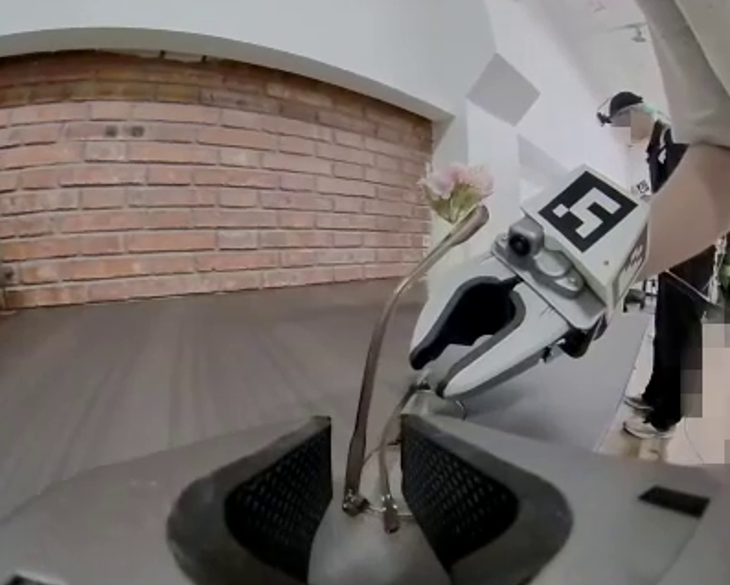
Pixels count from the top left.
(1) Camera distance of the surface at (x=431, y=70)?
1: 35 inches
2: 16 inches
3: 7 inches
Solution: 1
(2) From the camera's viewpoint, is the surface at (x=394, y=269) closer in than the surface at (x=337, y=92)?
1: No
2: Yes
Solution: 1
(3) How far is the surface at (x=471, y=74) from where the picture was taken?
1: 18 inches
2: 35 inches
Solution: 2
(4) How far does the surface at (x=456, y=124) lie from the point of view of this shot?
1: 140 inches
2: 39 inches
3: 74 inches
Solution: 2
